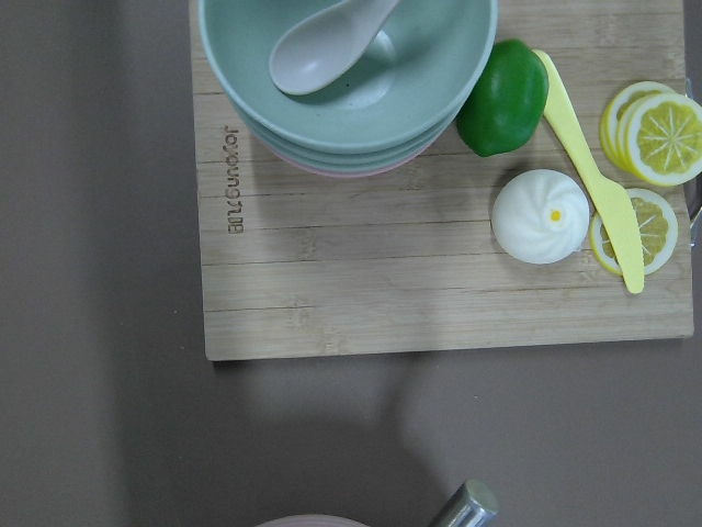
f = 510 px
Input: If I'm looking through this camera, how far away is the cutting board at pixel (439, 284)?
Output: 33.7 cm
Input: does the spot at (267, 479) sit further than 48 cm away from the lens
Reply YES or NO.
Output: NO
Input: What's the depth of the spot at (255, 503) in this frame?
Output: 35.4 cm
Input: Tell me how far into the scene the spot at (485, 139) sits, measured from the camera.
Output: 30.2 cm
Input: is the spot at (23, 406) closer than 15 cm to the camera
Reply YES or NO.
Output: NO
